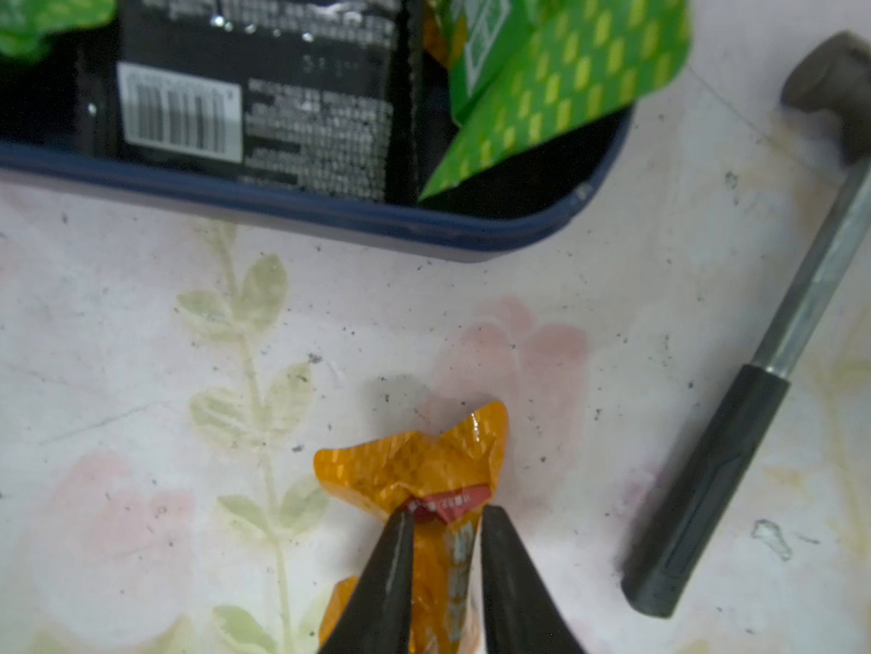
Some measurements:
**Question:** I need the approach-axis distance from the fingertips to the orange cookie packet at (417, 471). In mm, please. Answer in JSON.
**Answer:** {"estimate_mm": 8}

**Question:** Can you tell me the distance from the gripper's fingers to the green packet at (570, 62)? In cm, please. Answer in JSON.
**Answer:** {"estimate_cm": 9.8}

